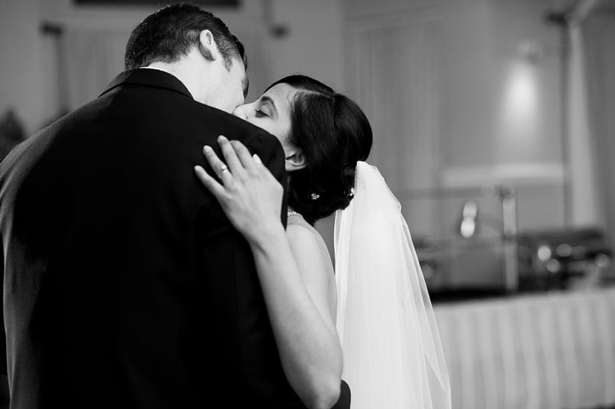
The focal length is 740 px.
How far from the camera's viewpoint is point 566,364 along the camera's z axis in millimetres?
4457

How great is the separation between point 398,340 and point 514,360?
2.45 meters

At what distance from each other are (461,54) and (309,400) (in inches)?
318

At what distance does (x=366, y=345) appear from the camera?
2.06 meters

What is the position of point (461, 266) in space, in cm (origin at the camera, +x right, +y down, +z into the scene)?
(178, 71, 855)

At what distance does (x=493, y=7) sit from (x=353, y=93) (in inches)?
75.6

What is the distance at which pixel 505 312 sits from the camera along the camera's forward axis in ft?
14.0

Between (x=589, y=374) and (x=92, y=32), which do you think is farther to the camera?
(x=92, y=32)

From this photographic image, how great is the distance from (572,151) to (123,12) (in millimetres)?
5499

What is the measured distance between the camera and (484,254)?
850 centimetres

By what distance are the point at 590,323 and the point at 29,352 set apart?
3.97 meters

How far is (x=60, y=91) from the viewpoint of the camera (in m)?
8.41

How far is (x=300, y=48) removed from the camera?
907 centimetres

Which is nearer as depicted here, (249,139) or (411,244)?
(249,139)

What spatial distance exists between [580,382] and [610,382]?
0.24m

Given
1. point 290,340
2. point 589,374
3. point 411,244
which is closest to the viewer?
point 290,340

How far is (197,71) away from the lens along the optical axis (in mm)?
1412

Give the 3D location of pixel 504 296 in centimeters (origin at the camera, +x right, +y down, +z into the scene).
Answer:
(144, 68, 544)

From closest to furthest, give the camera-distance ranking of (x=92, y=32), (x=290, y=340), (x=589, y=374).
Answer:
1. (x=290, y=340)
2. (x=589, y=374)
3. (x=92, y=32)

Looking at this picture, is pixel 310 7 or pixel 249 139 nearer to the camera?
pixel 249 139

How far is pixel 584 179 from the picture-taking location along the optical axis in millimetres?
8523

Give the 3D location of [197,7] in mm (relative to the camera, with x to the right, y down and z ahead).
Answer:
(-214, -384, 1447)

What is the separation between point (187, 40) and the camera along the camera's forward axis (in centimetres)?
141
